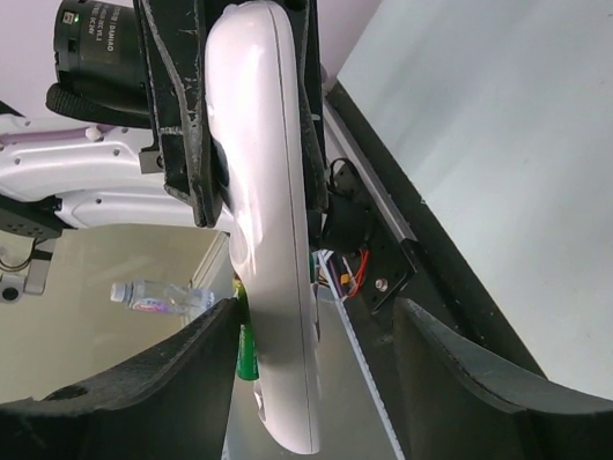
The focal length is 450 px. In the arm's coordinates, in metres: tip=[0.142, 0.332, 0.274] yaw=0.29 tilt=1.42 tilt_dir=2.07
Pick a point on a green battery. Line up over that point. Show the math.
Green battery: pixel (246, 346)
Spot straight below the gripper: (315, 304)
Gap right in the image ~ -0.014 m
Gap up in the image ~ -0.013 m
Image right, in the arm's axes = (cos(yaw), sin(yaw)) = (cos(0.29), sin(0.29)) = (0.958, 0.286)
Image up, in the arm's axes = (-sin(yaw), cos(yaw)) = (-0.286, 0.958)
Move = gap right * image right + gap up * image up = -0.014 * (0.958, 0.286) + (-0.013) * (-0.286, 0.958) = (-0.010, -0.016) m
New position = tip + move = (0.142, 0.332) + (-0.010, -0.016) = (0.132, 0.316) m
Length of the move = sqrt((-0.010)**2 + (-0.016)**2) = 0.019 m
Lined up to begin with (within 0.02 m)? 0.019 < 0.02, so yes
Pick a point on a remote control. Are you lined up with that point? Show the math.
Remote control: pixel (268, 205)
Spot straight below the gripper: (315, 304)
Gap right in the image ~ 0.029 m (measured parallel to the ground, though from here the point appears left of the landing spot)
Gap up in the image ~ 0.011 m
Image right, in the arm's axes = (cos(yaw), sin(yaw)) = (cos(0.29), sin(0.29)) = (0.958, 0.286)
Image up, in the arm's axes = (-sin(yaw), cos(yaw)) = (-0.286, 0.958)
Move = gap right * image right + gap up * image up = 0.029 * (0.958, 0.286) + 0.011 * (-0.286, 0.958) = (0.025, 0.019) m
New position = tip + move = (0.142, 0.332) + (0.025, 0.019) = (0.167, 0.351) m
Length of the move = sqrt(0.025**2 + 0.019**2) = 0.031 m
Lined up (within 0.02 m)? 0.031 >= 0.02, so no
